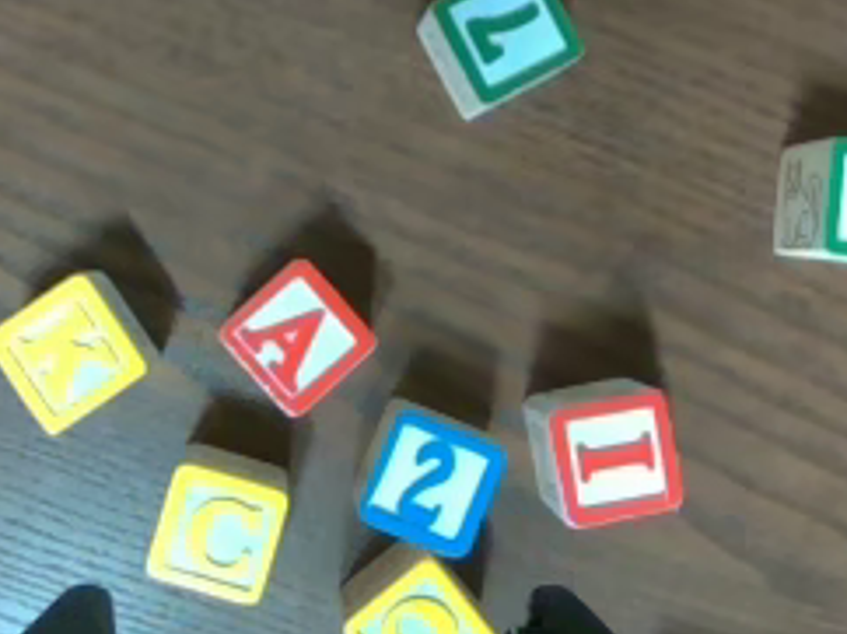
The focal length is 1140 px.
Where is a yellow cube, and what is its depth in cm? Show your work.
Pixel: (68, 348)
Edges: (15, 389), (127, 311)
Apparent size = √((127 − 15)² + (389 − 311)²) = 136 px
Actual size ≈ 3.4 cm
Depth = focal length × actual size / apparent size = 1140 × 3.4 / 136 = 28.5 cm
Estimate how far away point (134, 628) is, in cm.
31.3
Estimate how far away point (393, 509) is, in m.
0.285
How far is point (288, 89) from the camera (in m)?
0.315
